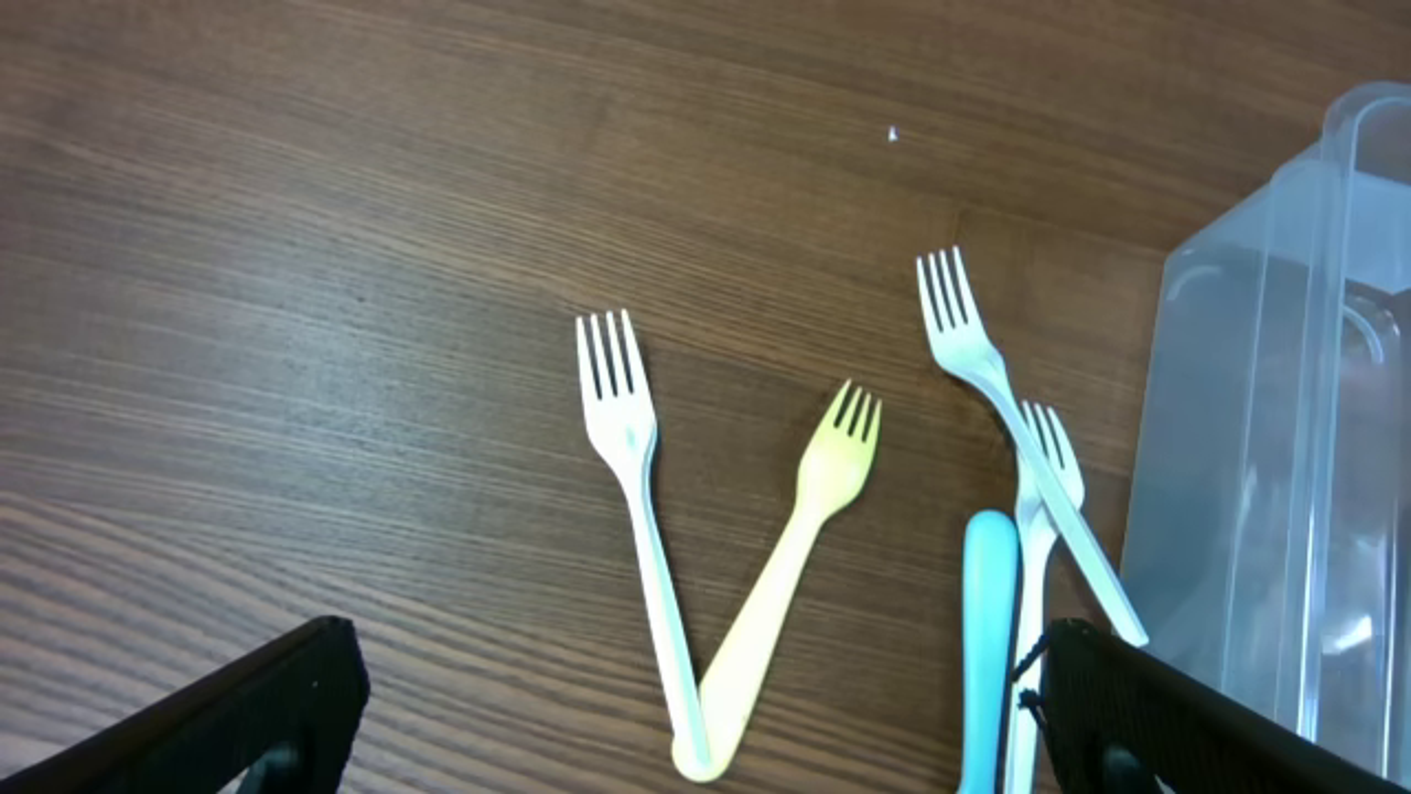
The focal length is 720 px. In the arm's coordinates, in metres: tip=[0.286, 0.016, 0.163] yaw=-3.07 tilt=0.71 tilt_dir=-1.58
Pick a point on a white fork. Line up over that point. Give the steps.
White fork: at (640, 508)
Going straight down, the gripper lands at: (671, 610)
Error right in the picture ≈ -0.012 m
Error up in the picture ≈ 0.036 m
Picture right, in the arm's axes = (cos(yaw), sin(yaw)) = (cos(-3.07), sin(-3.07)) = (-0.997, -0.072)
Picture up, in the arm's axes = (-sin(yaw), cos(yaw)) = (0.072, -0.997)
Move = error right · picture right + error up · picture up = -0.012 · (-0.997, -0.072) + 0.036 · (0.072, -0.997) = (0.015, -0.035) m
Goal = tip + move = (0.286, 0.016) + (0.015, -0.035) = (0.301, -0.019) m
Distance to move = √(0.015² + (-0.035)²) = 0.038 m
Lined up before the move (within 0.02 m)? 0.038 ≥ 0.02, so no
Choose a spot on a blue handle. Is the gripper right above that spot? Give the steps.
Blue handle: at (986, 640)
Going straight down, the gripper lands at: (671, 610)
Error right in the picture ≈ 0.118 m
Error up in the picture ≈ -0.012 m
Picture right, in the arm's axes = (cos(yaw), sin(yaw)) = (cos(-3.07), sin(-3.07)) = (-0.997, -0.072)
Picture up, in the arm's axes = (-sin(yaw), cos(yaw)) = (0.072, -0.997)
Move = error right · picture right + error up · picture up = 0.118 · (-0.997, -0.072) + (-0.012) · (0.072, -0.997) = (-0.119, 0.003) m
Goal = tip + move = (0.286, 0.016) + (-0.119, 0.003) = (0.167, 0.019) m
Distance to move = √((-0.119)² + 0.003²) = 0.119 m
Lined up (within 0.02 m)? 0.119 ≥ 0.02, so no
